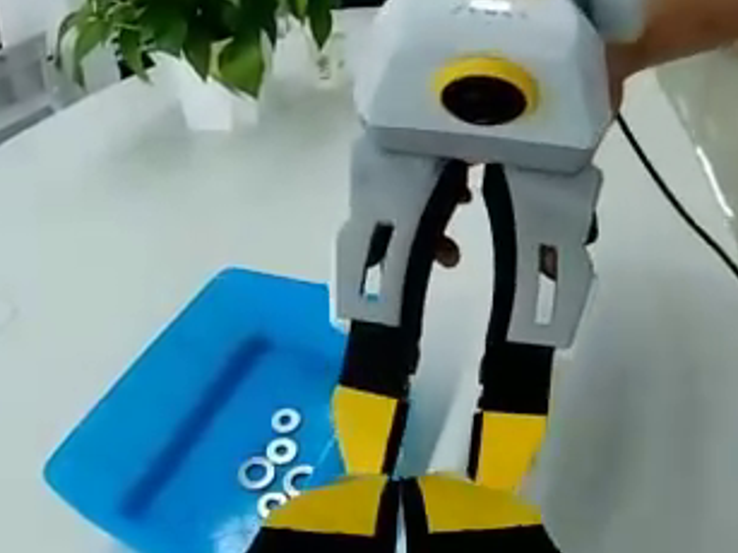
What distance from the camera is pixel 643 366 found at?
270 millimetres

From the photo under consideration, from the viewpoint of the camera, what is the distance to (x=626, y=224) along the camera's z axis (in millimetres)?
394

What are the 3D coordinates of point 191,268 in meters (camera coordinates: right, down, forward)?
(-0.145, -0.006, 0.397)

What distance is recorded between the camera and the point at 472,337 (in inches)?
12.16

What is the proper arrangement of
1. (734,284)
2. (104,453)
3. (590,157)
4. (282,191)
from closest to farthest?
(590,157), (104,453), (734,284), (282,191)

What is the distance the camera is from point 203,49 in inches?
20.46

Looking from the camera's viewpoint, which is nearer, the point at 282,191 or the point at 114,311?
the point at 114,311

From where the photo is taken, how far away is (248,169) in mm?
546

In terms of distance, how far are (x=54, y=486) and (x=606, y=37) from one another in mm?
269

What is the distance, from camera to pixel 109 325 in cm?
34.6

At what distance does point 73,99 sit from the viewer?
222.9 cm

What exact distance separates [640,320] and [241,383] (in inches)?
10.07

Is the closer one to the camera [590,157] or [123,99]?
[590,157]

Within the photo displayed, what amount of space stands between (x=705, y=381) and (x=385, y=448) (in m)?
0.217

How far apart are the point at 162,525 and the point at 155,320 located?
168 millimetres

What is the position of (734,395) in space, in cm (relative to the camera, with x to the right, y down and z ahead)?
(21.3, 7.4, 23.8)

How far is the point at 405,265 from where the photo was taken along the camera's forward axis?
16.7 cm

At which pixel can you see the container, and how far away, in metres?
(159, 438), 0.249 metres
